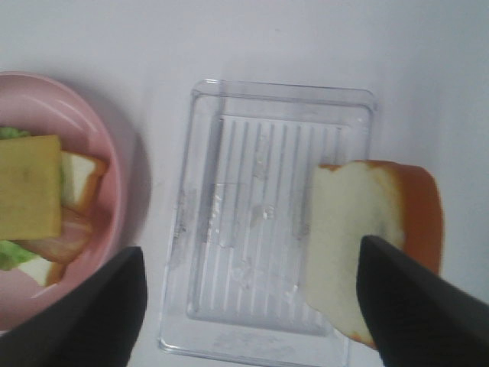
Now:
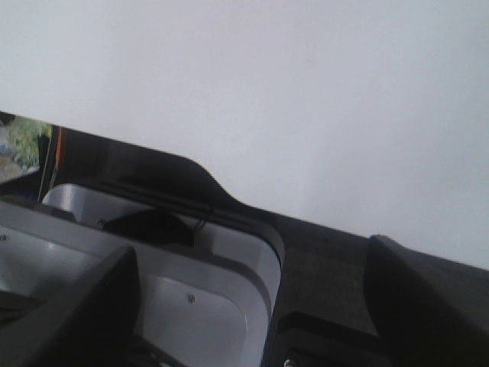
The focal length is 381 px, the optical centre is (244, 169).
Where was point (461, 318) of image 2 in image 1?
on the gripper
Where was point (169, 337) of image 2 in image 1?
out of view
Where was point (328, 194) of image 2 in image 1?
out of view
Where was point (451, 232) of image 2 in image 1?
out of view
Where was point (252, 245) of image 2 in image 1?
out of view
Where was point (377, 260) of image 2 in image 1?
on the gripper
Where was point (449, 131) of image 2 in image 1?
out of view
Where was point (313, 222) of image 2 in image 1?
out of view
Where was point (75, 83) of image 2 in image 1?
out of view
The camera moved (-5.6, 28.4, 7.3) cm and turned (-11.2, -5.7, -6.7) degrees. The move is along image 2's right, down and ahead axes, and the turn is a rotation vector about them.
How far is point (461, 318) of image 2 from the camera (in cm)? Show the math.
Match in image 1: it moves with the camera, so can't triangulate
Depth ≈ 7.5 cm
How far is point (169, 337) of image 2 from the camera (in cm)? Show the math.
Match in image 1: out of view, so can't triangulate
Depth ≈ 59.1 cm
